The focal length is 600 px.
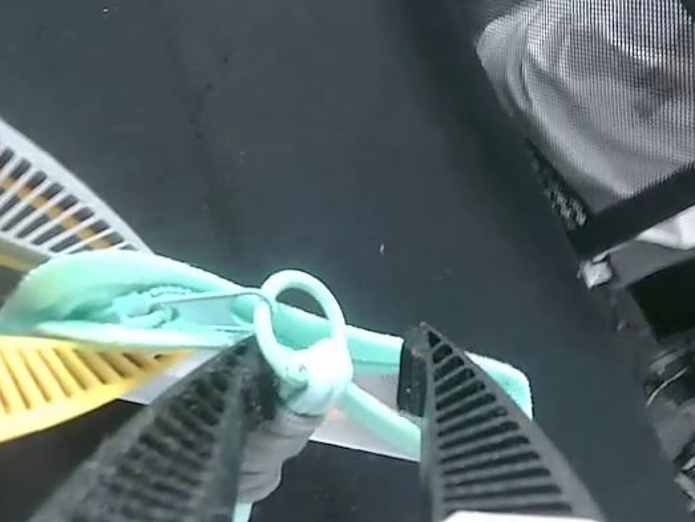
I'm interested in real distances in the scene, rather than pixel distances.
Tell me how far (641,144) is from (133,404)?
1.793 ft

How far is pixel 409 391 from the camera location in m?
0.127

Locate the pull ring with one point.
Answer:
[303, 308]

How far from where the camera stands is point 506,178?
1.677 feet

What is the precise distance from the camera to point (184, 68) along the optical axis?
406 mm

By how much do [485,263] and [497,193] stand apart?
71mm

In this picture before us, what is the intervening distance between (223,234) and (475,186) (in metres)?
0.219

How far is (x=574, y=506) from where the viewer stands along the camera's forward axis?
0.280 feet

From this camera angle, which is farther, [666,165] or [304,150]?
[666,165]

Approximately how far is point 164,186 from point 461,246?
0.725 ft

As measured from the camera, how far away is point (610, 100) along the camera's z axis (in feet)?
2.102

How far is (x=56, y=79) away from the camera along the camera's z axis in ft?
1.182

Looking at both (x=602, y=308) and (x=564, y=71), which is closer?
(x=602, y=308)

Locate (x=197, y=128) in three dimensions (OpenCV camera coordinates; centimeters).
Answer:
(-9.8, -8.6, 39.2)

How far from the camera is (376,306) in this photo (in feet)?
1.317

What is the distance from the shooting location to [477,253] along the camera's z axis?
462 mm

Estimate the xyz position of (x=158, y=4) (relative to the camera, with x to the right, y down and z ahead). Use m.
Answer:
(-0.130, -0.177, 0.417)

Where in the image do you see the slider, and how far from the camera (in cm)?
(144, 308), 14.2 cm

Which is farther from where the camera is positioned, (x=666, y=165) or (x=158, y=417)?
(x=666, y=165)
